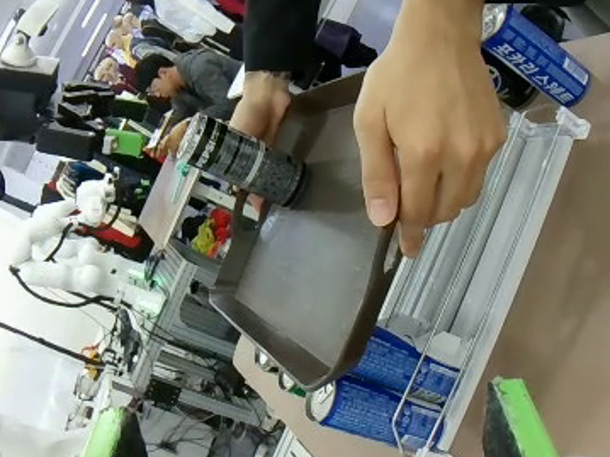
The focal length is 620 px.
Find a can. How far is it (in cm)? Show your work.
Position in the image: (242, 163)
Opposite edges: (186, 135), (298, 192)
Size in pixels = sqrt((298 - 186)**2 + (192 - 135)**2) = 126 px
True size ~ 14.1 cm
Distance = focal length * true size / size in pixels = 620 * 14.1 / 126 = 69.4 cm
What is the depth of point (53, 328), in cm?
309.2
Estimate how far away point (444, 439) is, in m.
0.586
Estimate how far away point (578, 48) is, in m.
0.653
